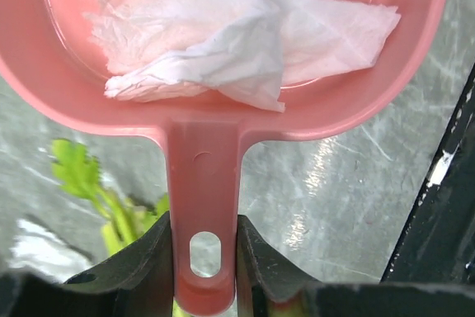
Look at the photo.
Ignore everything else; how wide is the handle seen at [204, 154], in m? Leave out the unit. 0.023
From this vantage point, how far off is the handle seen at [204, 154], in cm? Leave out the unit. 10.3
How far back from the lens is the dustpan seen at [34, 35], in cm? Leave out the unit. 10.4
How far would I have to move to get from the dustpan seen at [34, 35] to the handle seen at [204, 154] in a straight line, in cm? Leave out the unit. 6.8
